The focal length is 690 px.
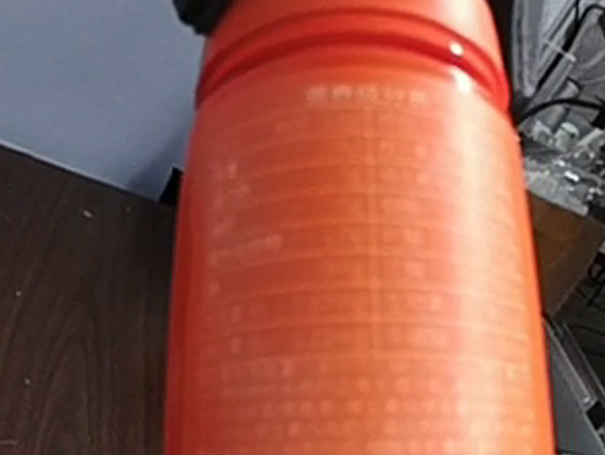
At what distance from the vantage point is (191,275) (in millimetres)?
88

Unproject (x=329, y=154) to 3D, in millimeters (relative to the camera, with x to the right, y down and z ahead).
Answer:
(3, -9, 83)

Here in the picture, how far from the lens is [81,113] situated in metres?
0.72

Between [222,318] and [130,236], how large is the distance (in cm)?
58.5

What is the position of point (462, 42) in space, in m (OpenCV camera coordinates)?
(0.023, -0.027, 0.095)

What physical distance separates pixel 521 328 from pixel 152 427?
43.1 centimetres

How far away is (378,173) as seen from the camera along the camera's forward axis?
8.2cm

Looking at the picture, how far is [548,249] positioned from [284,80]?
2.833 ft

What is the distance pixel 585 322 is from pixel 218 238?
11.384 ft

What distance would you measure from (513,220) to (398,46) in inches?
1.12

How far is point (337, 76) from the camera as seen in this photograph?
0.09 meters

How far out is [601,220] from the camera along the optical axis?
0.88 metres

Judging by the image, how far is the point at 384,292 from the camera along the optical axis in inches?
2.93

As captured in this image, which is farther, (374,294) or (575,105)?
(575,105)

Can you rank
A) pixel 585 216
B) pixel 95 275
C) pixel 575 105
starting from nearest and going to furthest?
pixel 95 275, pixel 575 105, pixel 585 216

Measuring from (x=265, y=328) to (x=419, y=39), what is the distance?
0.148 feet

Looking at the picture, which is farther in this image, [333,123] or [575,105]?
[575,105]

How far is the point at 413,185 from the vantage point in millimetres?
81

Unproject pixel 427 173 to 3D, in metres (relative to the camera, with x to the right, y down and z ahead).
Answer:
(0.015, -0.007, 0.083)

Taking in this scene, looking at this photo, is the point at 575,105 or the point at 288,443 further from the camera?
the point at 575,105

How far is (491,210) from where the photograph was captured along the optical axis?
0.280ft

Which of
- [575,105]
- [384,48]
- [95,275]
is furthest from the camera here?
[575,105]

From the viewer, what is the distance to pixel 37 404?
433 mm
